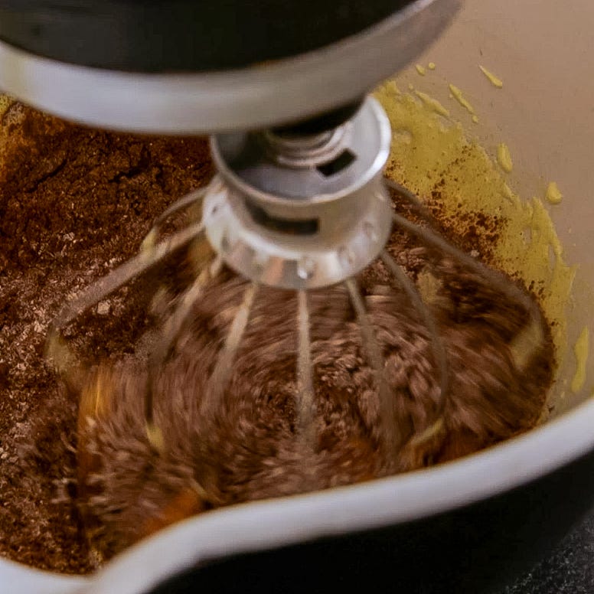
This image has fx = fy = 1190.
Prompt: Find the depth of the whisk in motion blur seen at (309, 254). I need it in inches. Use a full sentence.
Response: The z-distance from the camera to the whisk in motion blur seen at (309, 254) is 10.1 in.

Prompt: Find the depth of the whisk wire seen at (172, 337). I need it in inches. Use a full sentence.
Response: The z-distance from the camera to the whisk wire seen at (172, 337) is 13.0 in.

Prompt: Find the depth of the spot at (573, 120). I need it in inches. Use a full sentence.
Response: The z-distance from the camera to the spot at (573, 120) is 11.8 in.

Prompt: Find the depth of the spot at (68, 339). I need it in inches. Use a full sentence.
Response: The z-distance from the camera to the spot at (68, 339) is 13.3 in.

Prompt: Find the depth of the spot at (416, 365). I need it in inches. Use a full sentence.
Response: The z-distance from the camera to the spot at (416, 365) is 12.9 in.

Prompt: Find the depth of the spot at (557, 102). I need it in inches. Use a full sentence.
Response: The z-distance from the camera to the spot at (557, 102) is 11.9 in.

